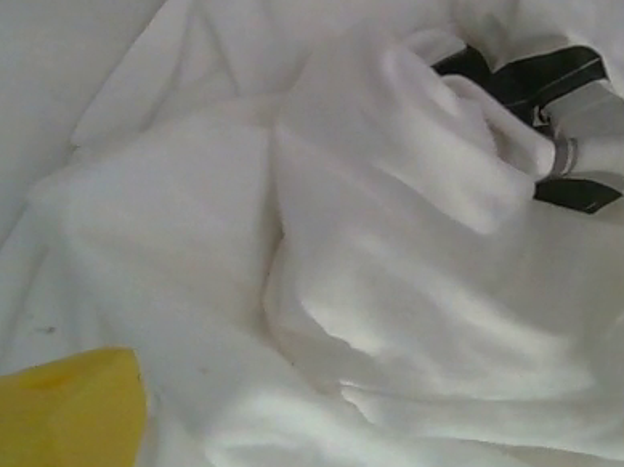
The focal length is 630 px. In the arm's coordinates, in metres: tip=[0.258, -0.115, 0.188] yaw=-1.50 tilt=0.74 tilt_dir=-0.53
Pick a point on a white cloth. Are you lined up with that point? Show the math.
White cloth: at (384, 341)
Going straight down, the gripper lands at: (213, 301)
Gap right in the image ≈ 0.049 m
Gap up in the image ≈ -0.013 m
Image right, in the arm's axes = (cos(yaw), sin(yaw)) = (cos(-1.50), sin(-1.50)) = (0.071, -0.997)
Image up, in the arm's axes = (-sin(yaw), cos(yaw)) = (0.997, 0.071)
Move = gap right × image right + gap up × image up = 0.049 × (0.071, -0.997) + (-0.013) × (0.997, 0.071) = (-0.009, -0.050) m
Goal = tip + move = (0.258, -0.115) + (-0.009, -0.050) = (0.249, -0.165) m
Distance to move = √((-0.009)² + (-0.050)²) = 0.051 m
Lined up (within 0.02 m)? 0.051 ≥ 0.02, so no
